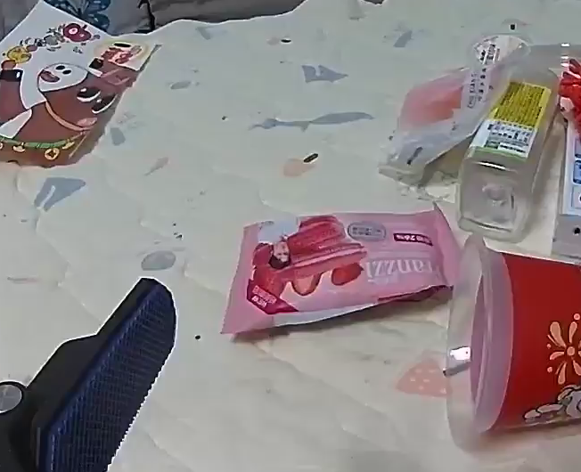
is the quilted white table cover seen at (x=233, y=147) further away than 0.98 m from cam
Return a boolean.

False

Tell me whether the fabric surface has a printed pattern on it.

Yes, the pale fabric has printed shapes on it.

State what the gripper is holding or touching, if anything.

Nothing visible

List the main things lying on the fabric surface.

Cartoon bag, pink snack packet, clear bottle, clear plastic packet, red tub

